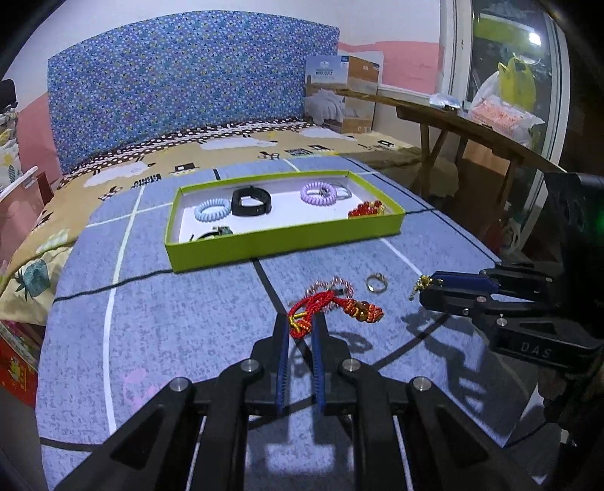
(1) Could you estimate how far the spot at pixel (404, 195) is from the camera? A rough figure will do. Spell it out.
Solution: Thirty-nine centimetres.
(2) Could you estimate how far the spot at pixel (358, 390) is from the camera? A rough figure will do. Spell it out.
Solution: Six centimetres.
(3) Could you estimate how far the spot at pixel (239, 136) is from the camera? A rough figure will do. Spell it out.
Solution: One hundred six centimetres.
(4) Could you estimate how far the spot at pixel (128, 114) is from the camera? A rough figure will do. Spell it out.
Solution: Eighty-five centimetres.
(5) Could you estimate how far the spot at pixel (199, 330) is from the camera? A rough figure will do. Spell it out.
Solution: Sixteen centimetres.
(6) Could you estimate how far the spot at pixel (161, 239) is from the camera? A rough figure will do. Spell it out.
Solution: Twenty-five centimetres.
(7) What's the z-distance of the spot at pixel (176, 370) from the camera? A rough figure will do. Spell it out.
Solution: Fourteen centimetres.
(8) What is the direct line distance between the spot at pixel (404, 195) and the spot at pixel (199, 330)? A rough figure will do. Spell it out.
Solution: Thirty-nine centimetres.
